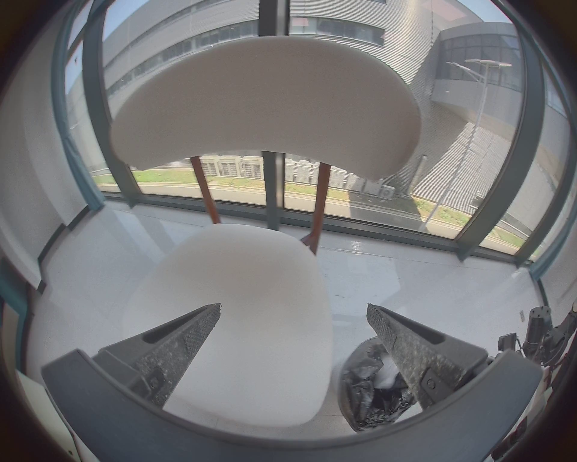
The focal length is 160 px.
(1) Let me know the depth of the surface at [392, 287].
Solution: About 70.4 cm
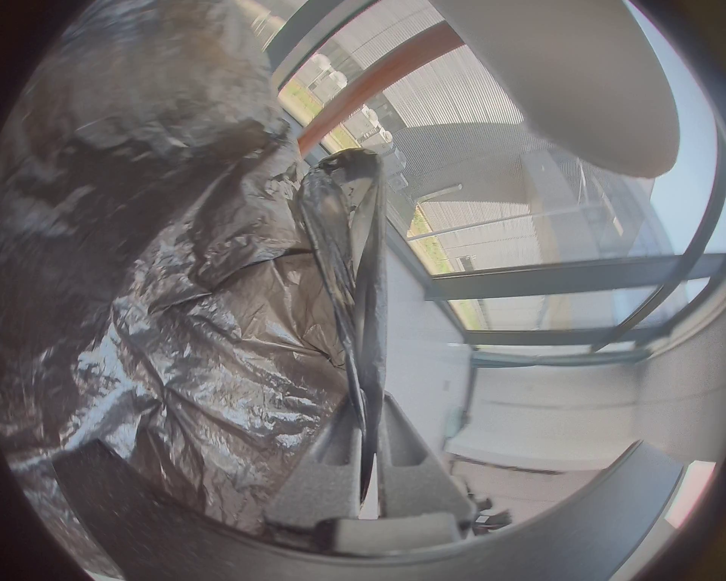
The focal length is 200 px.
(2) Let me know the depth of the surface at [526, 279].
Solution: About 89.2 cm
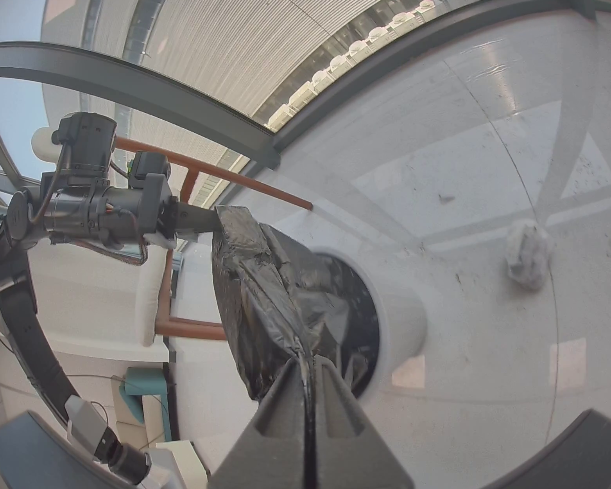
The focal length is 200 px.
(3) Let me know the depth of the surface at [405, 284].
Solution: About 39.4 cm
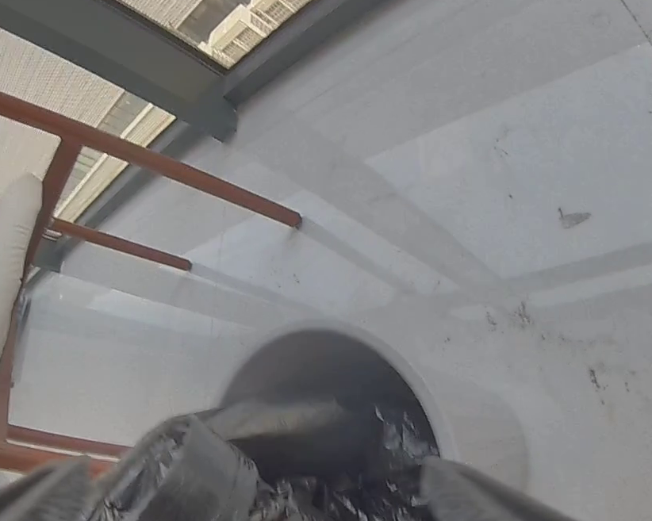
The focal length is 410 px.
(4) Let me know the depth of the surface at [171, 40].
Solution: About 76.1 cm
